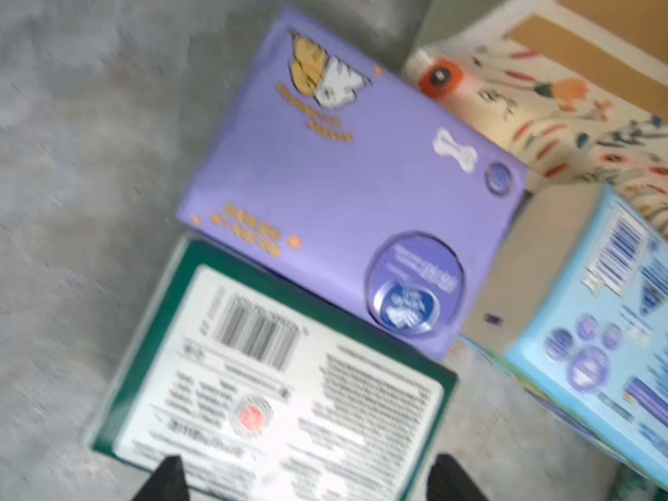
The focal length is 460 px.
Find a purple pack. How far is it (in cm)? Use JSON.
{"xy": [345, 182], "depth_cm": 19.6}
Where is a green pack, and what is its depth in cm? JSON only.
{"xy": [264, 386], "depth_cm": 19.1}
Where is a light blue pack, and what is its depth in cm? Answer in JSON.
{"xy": [599, 315], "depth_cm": 22.1}
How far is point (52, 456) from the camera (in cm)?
23.0
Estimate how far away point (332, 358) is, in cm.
19.7
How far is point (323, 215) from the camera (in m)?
0.20
